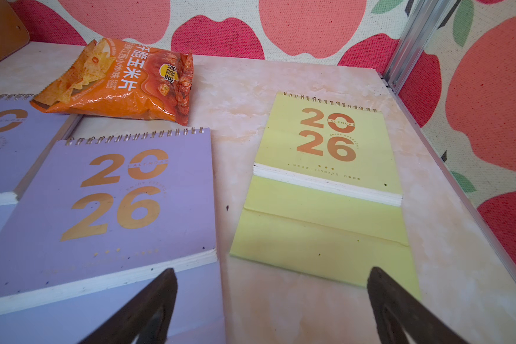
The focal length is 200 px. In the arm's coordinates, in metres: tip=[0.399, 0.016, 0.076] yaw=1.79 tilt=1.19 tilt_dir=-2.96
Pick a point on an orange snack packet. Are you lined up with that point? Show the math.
Orange snack packet: at (123, 80)
Going straight down, the gripper lands at: (263, 305)
Offset right in the image ≈ -0.167 m
Offset up in the image ≈ 0.191 m
Image right, in the arm's axes = (cos(yaw), sin(yaw)) = (cos(1.79), sin(1.79)) = (-0.217, 0.976)
Image up, in the arm's axes = (-sin(yaw), cos(yaw)) = (-0.976, -0.217)
Move = offset right × image right + offset up × image up = -0.167 × (-0.217, 0.976) + 0.191 × (-0.976, -0.217) = (-0.150, -0.204) m
Goal = tip + move = (0.399, 0.016) + (-0.150, -0.204) = (0.249, -0.188) m
Length of the move = √((-0.150)² + (-0.204)²) = 0.253 m
Lined up (within 0.02 m)? 0.253 ≥ 0.02, so no
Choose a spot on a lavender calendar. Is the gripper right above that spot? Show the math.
Lavender calendar: at (111, 218)
Going straight down, the gripper lands at: (263, 305)
Offset right in the image ≈ -0.128 m
Offset up in the image ≈ 0.052 m
Image right, in the arm's axes = (cos(yaw), sin(yaw)) = (cos(1.79), sin(1.79)) = (-0.217, 0.976)
Image up, in the arm's axes = (-sin(yaw), cos(yaw)) = (-0.976, -0.217)
Move = offset right × image right + offset up × image up = -0.128 × (-0.217, 0.976) + 0.052 × (-0.976, -0.217) = (-0.023, -0.136) m
Goal = tip + move = (0.399, 0.016) + (-0.023, -0.136) = (0.376, -0.120) m
Length of the move = √((-0.023)² + (-0.136)²) = 0.138 m
Lined up (within 0.02 m)? 0.138 ≥ 0.02, so no
